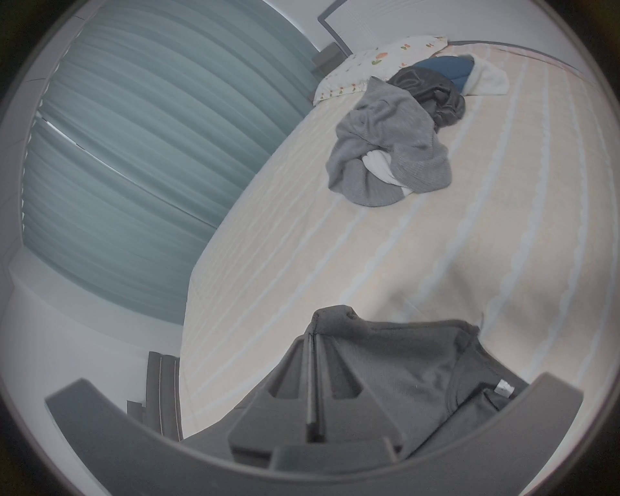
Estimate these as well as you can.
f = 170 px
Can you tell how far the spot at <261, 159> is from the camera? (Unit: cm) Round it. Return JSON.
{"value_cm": 123}
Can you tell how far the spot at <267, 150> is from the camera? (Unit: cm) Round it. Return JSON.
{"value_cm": 121}
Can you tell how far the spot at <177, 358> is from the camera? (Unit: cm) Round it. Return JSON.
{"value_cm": 150}
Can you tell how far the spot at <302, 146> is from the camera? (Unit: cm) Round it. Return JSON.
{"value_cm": 64}
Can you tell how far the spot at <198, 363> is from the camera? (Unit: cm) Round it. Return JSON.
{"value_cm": 49}
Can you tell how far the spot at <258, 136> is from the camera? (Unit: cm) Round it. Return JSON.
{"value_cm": 112}
